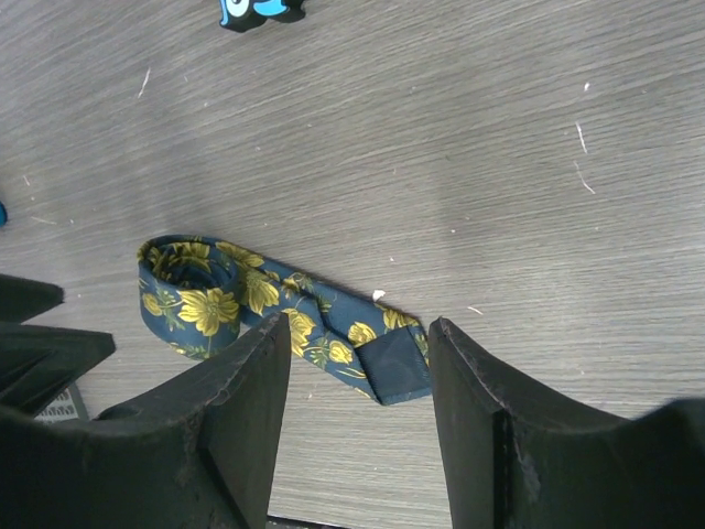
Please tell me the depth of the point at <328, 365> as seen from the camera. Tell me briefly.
The depth is 33.9 centimeters.
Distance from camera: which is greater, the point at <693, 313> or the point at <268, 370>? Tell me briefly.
It's the point at <693, 313>.
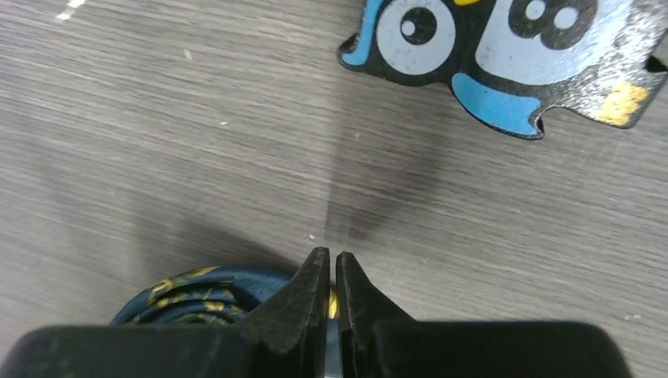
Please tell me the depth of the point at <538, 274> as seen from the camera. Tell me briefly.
The depth is 13.6 centimeters.
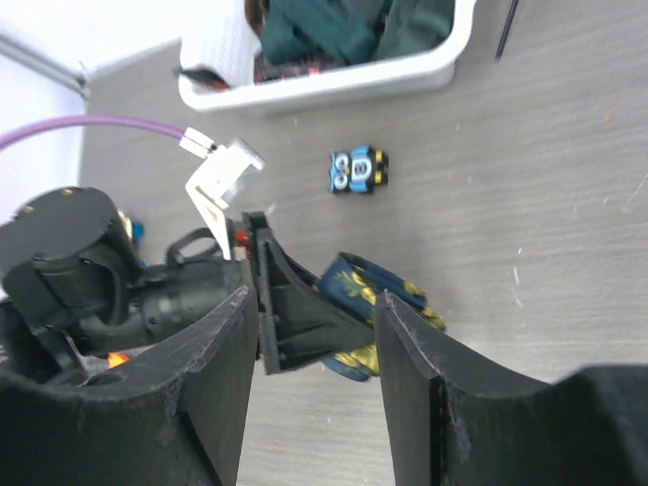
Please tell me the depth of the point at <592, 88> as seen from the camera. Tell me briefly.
The depth is 42.5 centimeters.
